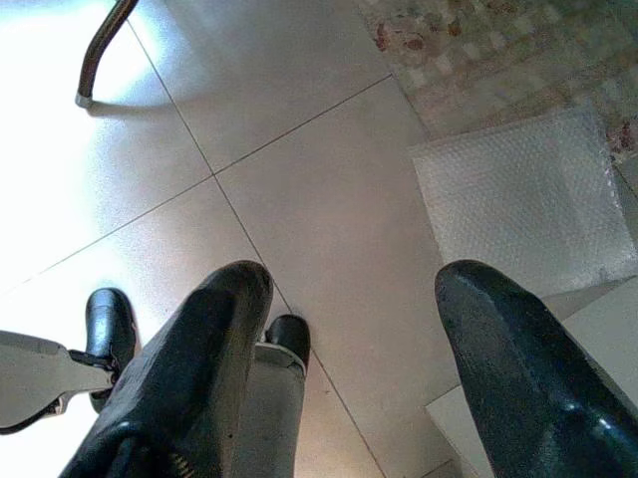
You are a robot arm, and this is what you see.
Is the spot at pixel column 386, row 438 more distant from the camera than 51 cm? (yes/no) Yes
From the camera, how far is the spot at pixel column 291, row 223 (cm)? No need to be exact. Number only. 67
So how far away from us is the spot at pixel column 298, row 252 in this picture (cm)? No need to be exact. Number only. 67
